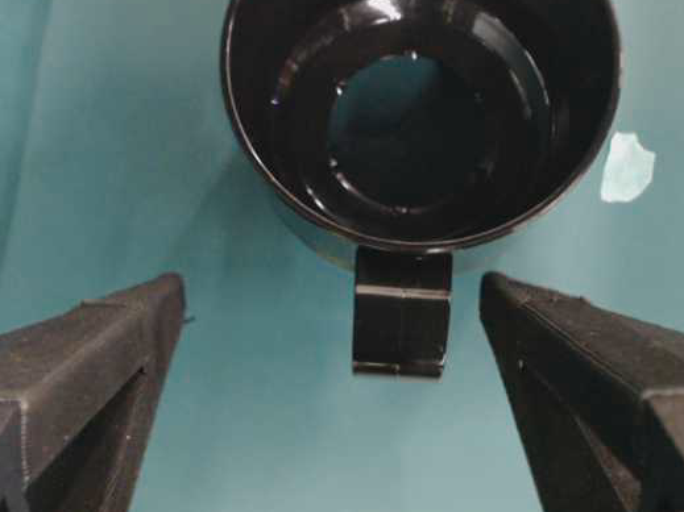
Of pixel (573,481) and pixel (115,174), the one farther from the camera is pixel (115,174).
From where the picture was taken, the handle seen at (399,312) is about 146 mm away.
The camera is separated from pixel (125,179) by 215 mm.
